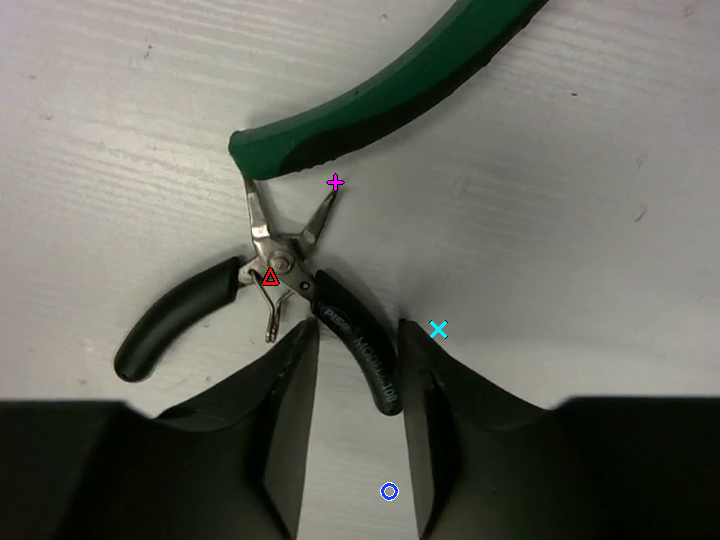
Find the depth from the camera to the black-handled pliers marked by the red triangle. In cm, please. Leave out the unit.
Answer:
14
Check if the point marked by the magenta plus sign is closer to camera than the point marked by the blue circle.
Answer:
yes
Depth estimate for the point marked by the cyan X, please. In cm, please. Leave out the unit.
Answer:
15
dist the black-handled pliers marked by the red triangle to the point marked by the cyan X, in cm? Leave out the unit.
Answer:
6
